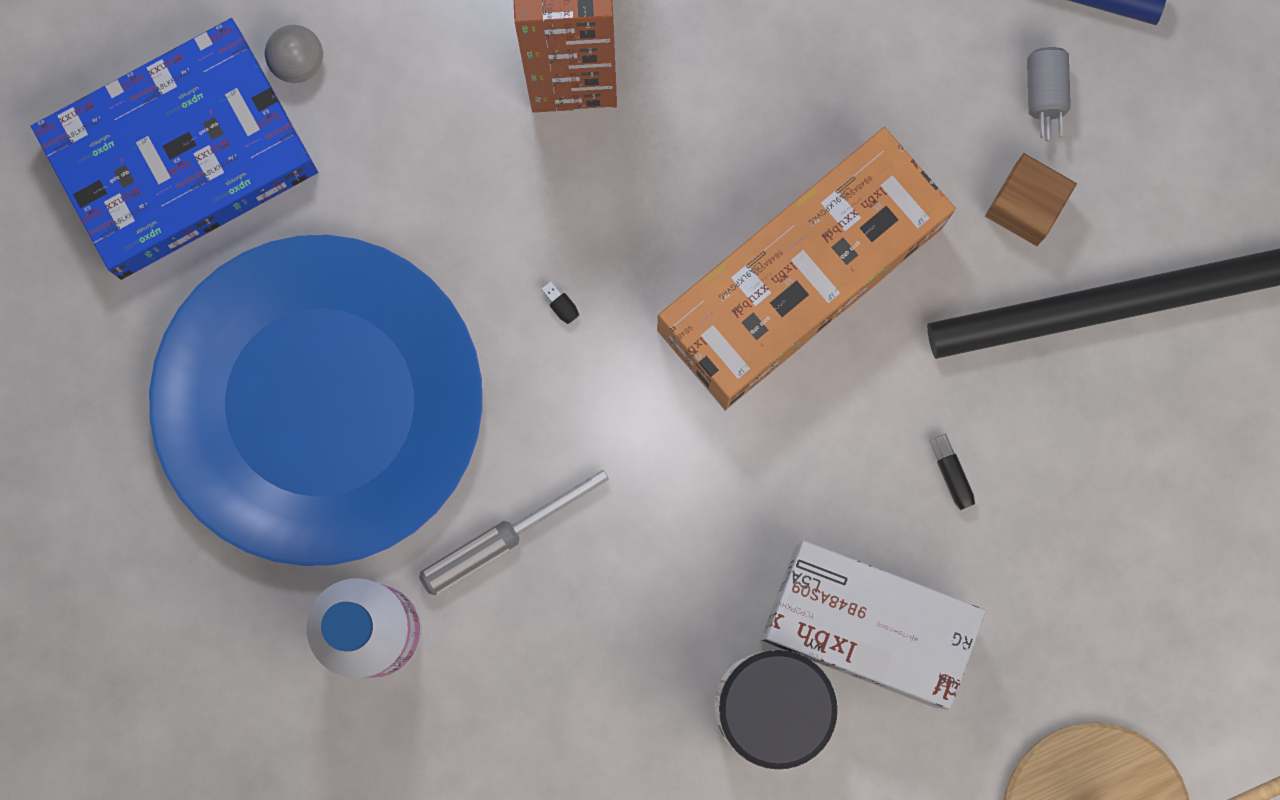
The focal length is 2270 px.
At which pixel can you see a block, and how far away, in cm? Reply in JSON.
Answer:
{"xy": [1030, 199], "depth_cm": 152.0}

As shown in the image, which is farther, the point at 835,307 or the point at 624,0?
the point at 624,0

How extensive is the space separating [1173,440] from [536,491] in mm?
434

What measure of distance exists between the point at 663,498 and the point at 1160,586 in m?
0.340

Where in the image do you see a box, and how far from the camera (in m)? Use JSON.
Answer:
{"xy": [804, 268], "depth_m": 1.484}

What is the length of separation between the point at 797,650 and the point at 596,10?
1.389 feet

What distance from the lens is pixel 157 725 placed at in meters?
1.520

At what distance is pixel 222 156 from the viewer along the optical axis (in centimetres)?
152.5

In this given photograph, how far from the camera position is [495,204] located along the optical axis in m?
1.562

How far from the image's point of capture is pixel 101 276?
1.556 metres

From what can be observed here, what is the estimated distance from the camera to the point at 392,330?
1.546 m

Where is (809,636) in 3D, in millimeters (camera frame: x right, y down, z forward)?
(108, 151, 1451)

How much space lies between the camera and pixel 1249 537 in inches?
60.42

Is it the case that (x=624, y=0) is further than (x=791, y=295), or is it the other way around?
(x=624, y=0)

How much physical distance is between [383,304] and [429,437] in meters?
0.097

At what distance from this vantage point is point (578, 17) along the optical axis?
135.2 centimetres

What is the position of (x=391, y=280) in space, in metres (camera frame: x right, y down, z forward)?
(-0.169, -0.081, 1.540)

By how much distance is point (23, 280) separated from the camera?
1.556 meters
